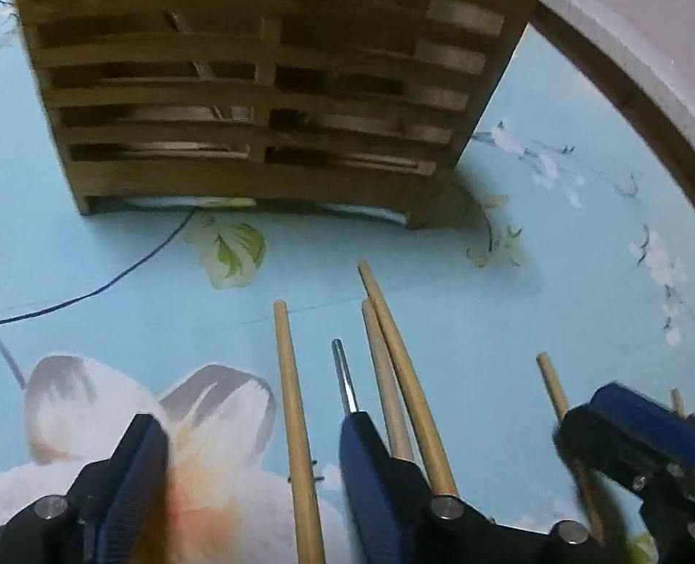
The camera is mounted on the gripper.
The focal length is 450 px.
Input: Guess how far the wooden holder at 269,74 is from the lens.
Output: 0.118 meters
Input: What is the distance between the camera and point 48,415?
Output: 0.104 meters
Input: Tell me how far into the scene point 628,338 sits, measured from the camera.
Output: 0.188 meters
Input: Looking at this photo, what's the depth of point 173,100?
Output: 0.118 meters
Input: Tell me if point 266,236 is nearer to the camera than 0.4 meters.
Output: yes
